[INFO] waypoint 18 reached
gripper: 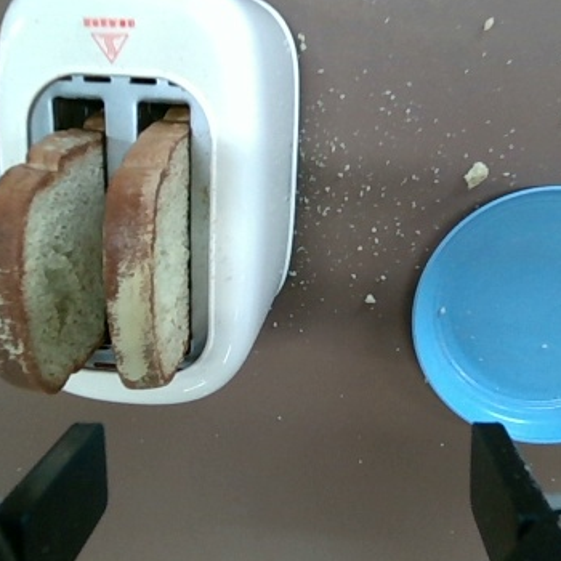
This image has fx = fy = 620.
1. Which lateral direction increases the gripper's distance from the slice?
right
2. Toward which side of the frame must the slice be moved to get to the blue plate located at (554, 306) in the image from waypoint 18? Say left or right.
right
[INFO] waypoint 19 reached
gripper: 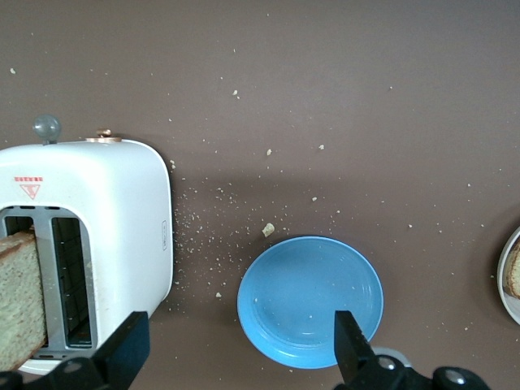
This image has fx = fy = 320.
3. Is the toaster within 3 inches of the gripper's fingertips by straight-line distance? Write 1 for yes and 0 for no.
0
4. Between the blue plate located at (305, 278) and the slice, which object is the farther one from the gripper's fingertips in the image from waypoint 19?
blue plate
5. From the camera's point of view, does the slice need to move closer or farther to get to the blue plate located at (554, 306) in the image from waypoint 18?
farther
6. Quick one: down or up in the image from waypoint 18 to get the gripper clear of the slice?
down
